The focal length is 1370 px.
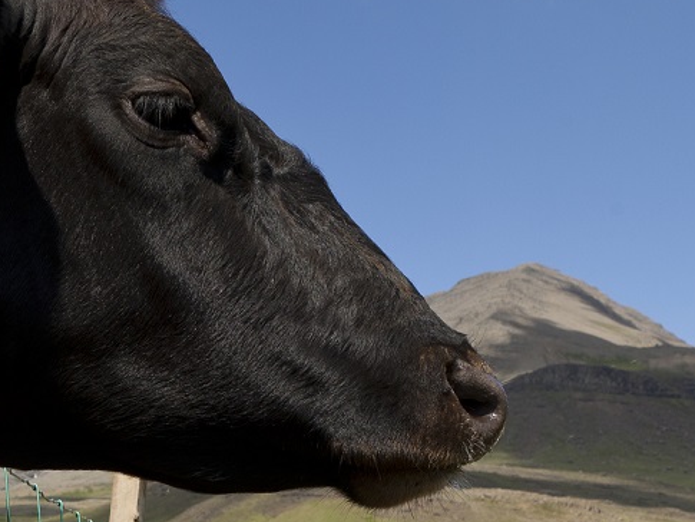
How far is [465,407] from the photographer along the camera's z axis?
7.47 ft

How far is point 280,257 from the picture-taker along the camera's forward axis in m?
2.27

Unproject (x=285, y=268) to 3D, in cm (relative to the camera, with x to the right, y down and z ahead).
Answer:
(-10, 1, 227)

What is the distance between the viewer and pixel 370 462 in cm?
223

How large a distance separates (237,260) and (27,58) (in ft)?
1.48

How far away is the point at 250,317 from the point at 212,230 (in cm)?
15

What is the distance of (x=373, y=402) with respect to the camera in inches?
88.4

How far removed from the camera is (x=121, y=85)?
85.6 inches

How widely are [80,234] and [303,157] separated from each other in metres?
0.49

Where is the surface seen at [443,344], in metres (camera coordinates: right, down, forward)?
(0.16, 0.14, 2.33)

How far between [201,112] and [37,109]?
10.7 inches

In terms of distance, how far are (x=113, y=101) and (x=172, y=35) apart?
0.19 m

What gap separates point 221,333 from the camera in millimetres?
2194

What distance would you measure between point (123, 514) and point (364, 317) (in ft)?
11.1

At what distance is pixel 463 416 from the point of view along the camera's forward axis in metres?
2.25

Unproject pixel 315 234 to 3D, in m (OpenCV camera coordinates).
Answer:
(-0.05, -0.04, 2.34)

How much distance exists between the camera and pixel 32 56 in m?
2.14

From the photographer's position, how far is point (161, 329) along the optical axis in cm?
215
